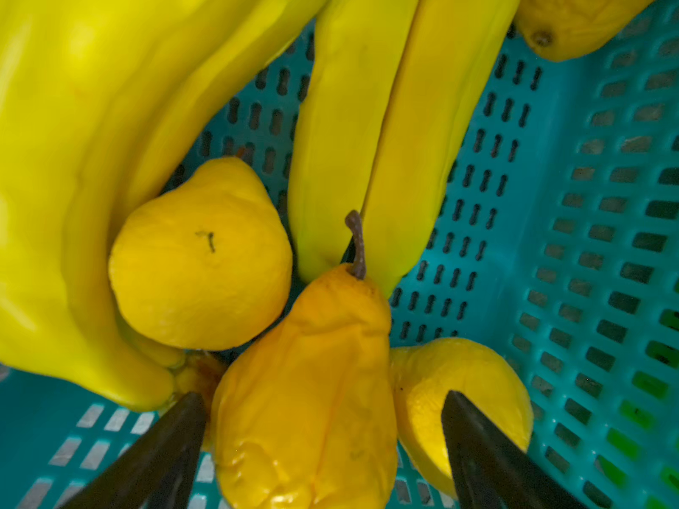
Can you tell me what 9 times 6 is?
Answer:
54
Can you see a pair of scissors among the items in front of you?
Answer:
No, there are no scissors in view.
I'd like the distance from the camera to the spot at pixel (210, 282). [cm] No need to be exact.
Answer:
8cm
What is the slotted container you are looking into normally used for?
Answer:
It is normally used for holding and carrying things such as fruit.
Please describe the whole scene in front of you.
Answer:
You are looking down into a container with slotted sides that holds several yellow fruit-like items. Some are long and banana-like, while others are rounder, including one with a dark stem. Two dark gripper fingers reach in from the bottom edge.
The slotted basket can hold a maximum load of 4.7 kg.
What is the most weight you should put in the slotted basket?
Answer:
4.7 kg
